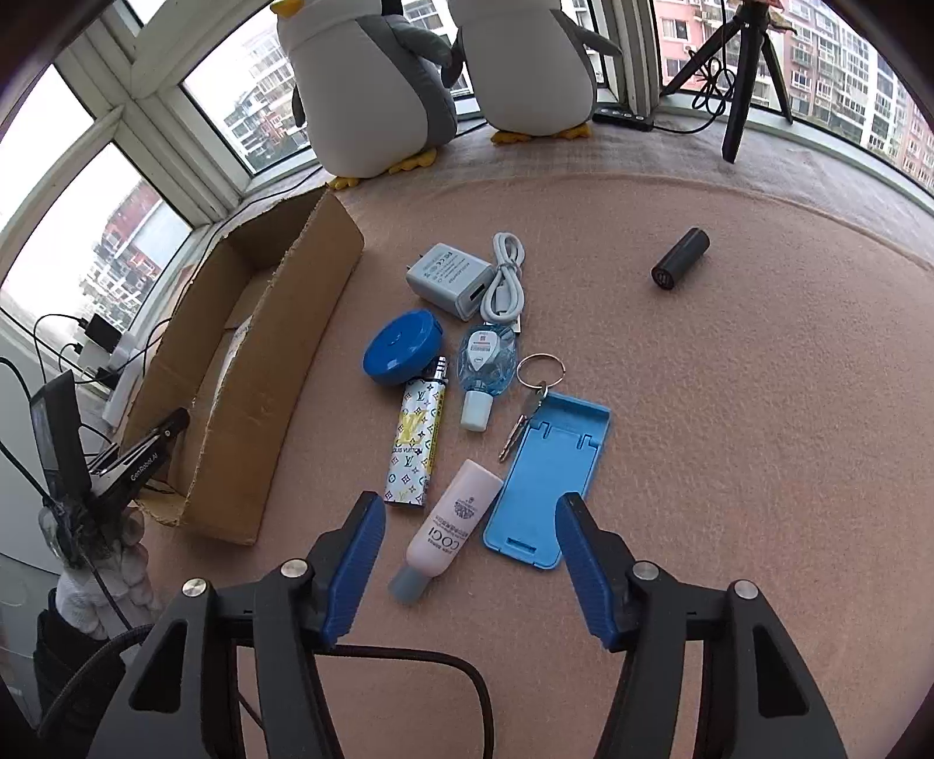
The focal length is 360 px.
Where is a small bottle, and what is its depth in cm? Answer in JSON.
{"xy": [488, 349], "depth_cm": 17.8}
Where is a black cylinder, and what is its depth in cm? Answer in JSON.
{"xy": [692, 246], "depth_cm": 17.2}
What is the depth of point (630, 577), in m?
0.070
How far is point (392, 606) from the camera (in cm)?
15.5
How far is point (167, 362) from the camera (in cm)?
24.6
